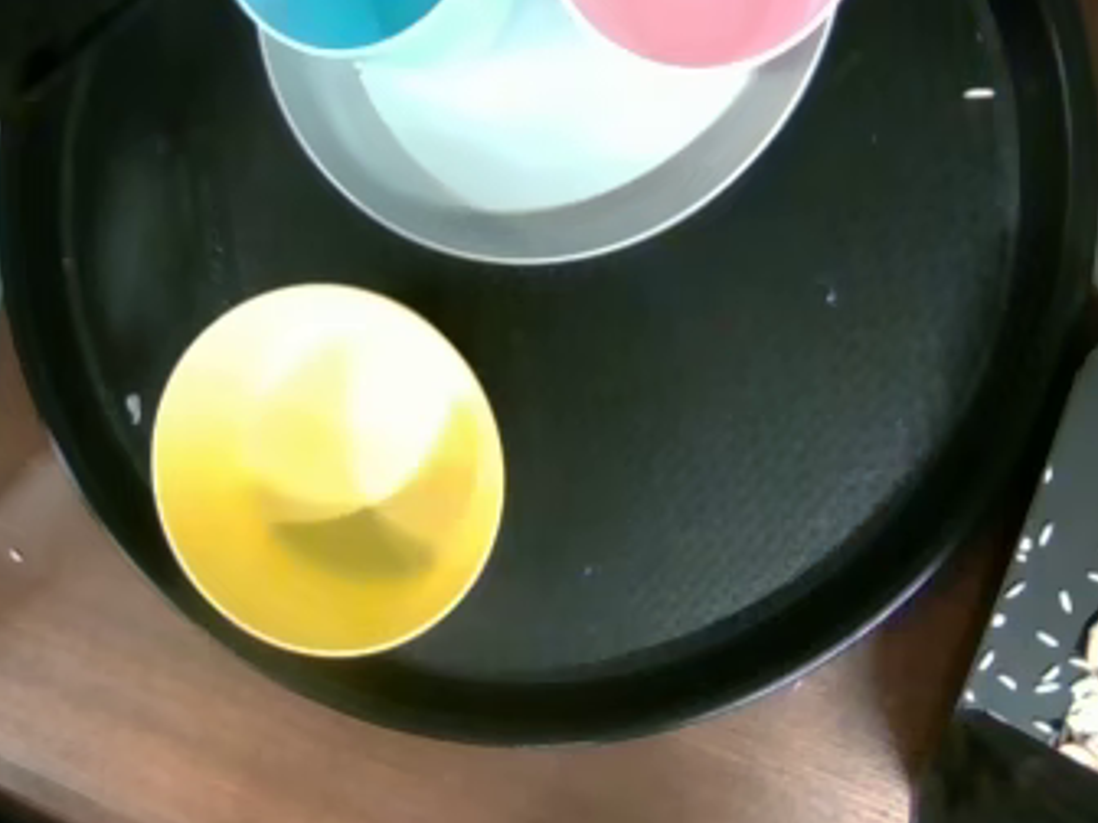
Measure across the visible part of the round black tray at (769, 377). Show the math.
Physical span ≈ 35.8 cm
Edges: (63, 451), (1096, 164)
Apparent span = √((1096 - 63)² + (451 - 164)²) = 1072 px
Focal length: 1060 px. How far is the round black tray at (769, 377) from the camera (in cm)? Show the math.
Depth = focal length × physical span / apparent span = 1060 × 35.8 / 1072 = 35.4 cm
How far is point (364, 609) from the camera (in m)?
0.359
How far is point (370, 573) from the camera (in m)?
0.375
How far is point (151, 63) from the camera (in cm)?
39.8
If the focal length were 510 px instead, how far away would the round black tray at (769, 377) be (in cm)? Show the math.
Depth = focal length × physical span / apparent span = 510 × 35.8 / 1072 = 17.0 cm
